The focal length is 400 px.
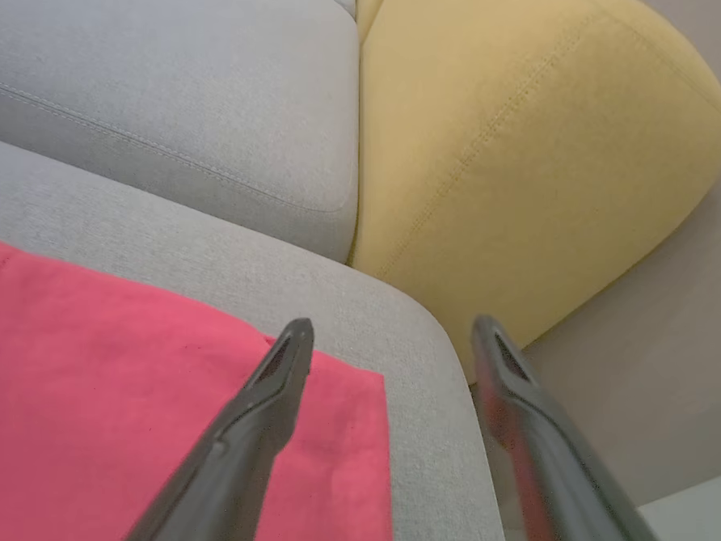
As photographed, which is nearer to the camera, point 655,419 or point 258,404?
point 258,404

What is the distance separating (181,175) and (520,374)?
438 mm

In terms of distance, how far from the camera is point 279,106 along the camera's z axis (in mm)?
588

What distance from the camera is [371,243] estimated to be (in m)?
0.51

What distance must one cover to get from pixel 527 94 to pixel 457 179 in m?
0.10

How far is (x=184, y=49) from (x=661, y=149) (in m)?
0.59

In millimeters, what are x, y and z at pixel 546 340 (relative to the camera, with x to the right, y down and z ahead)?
(282, 105, 579)

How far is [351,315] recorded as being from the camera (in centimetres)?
35.7

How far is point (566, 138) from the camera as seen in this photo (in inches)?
14.81

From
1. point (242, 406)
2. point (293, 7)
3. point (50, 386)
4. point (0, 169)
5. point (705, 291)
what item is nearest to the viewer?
point (242, 406)

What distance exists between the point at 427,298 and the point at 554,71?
0.917ft

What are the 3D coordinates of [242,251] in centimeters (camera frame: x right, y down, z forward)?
(-10.1, -1.5, 34.9)

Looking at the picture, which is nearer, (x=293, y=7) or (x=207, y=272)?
(x=207, y=272)

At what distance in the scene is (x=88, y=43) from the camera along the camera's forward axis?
465mm

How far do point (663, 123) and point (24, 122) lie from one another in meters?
0.62

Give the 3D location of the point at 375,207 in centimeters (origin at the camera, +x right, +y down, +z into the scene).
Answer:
(2.0, -8.1, 52.1)

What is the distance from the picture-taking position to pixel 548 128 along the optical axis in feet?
1.22

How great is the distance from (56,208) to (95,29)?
1.081ft

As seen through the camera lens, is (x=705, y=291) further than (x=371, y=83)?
No

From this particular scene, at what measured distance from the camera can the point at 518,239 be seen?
44.9 cm

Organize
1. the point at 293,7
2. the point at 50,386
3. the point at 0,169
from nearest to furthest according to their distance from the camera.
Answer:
the point at 50,386, the point at 0,169, the point at 293,7

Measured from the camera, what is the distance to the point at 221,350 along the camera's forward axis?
0.17 m

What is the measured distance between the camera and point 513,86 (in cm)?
36.9
